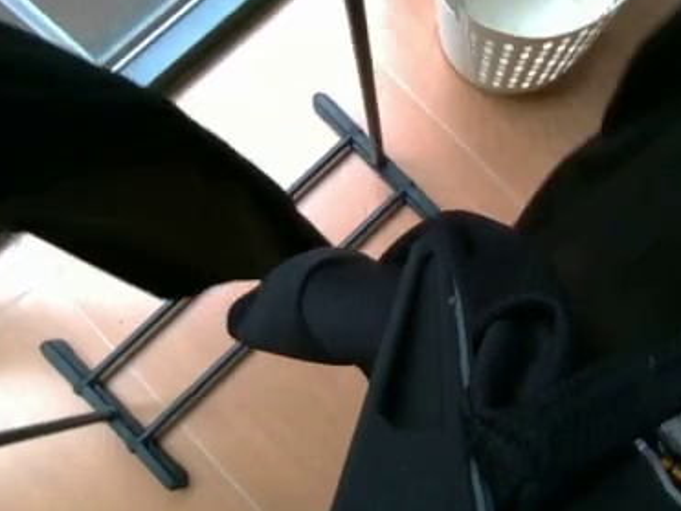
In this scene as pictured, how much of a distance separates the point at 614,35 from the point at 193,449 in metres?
1.266

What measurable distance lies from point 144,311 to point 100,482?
1.136 ft

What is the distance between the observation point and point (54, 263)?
1308mm

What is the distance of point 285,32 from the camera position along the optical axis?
1.333m

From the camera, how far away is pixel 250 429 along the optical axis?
1.225 m

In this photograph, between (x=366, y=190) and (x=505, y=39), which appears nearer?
(x=505, y=39)

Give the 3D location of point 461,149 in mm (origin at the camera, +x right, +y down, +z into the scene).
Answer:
(262, -229, 1273)

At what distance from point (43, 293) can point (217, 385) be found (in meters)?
0.402

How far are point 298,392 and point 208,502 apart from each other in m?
0.275

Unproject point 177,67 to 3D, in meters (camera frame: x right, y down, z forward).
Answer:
(-0.331, -0.388, 1.296)

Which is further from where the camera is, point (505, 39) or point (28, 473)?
point (28, 473)

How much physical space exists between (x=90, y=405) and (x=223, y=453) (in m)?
0.273

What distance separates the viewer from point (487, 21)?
1293 mm

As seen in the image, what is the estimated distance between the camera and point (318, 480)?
119.5 cm

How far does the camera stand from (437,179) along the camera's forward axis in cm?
126.8

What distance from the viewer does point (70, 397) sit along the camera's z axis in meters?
1.263

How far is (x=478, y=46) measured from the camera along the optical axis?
106.8cm

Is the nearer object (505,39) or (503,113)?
(505,39)

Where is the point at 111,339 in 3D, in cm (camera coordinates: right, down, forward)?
(-45.8, 17.0, 127.5)

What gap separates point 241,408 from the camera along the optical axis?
1234mm

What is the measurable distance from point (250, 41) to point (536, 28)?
2.048 ft
